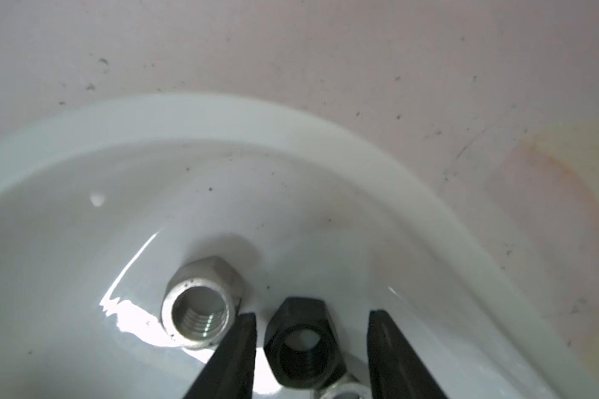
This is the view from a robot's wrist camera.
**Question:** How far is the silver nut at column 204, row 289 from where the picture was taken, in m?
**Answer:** 0.098

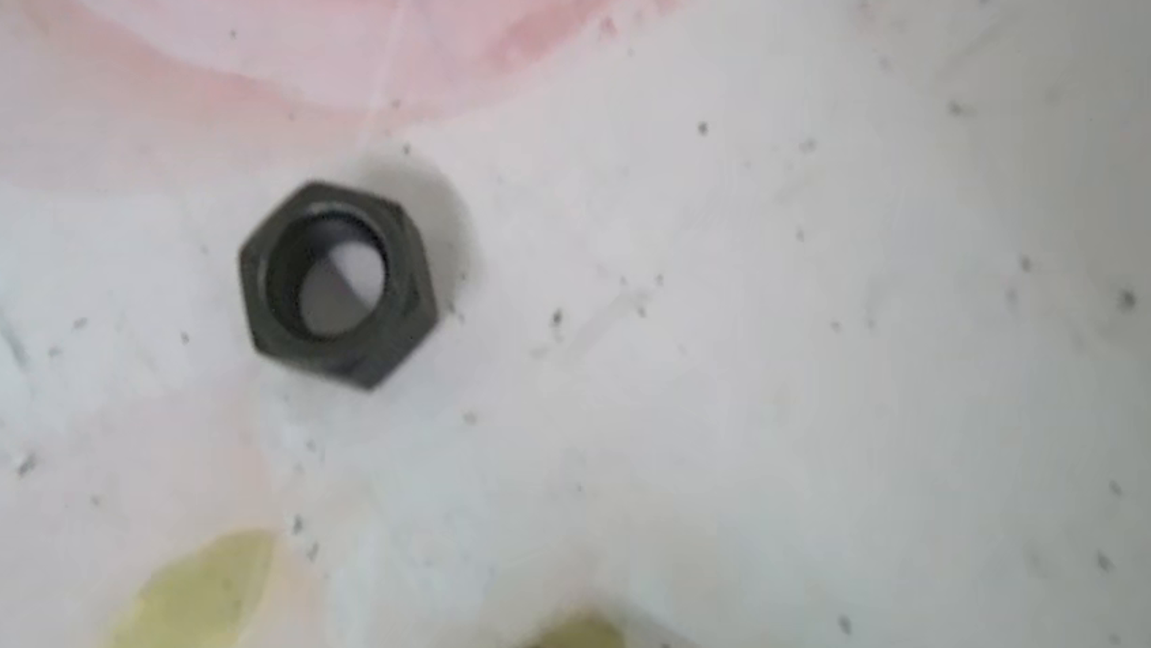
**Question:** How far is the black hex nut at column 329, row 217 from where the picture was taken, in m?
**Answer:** 0.112

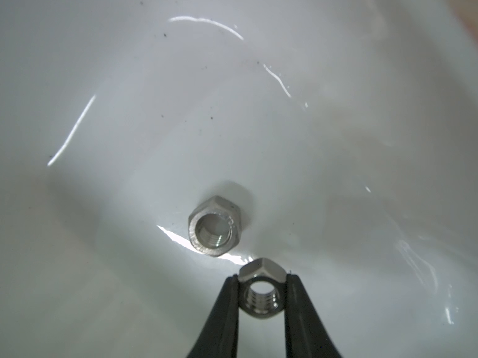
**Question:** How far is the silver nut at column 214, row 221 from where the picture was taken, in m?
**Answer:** 0.110

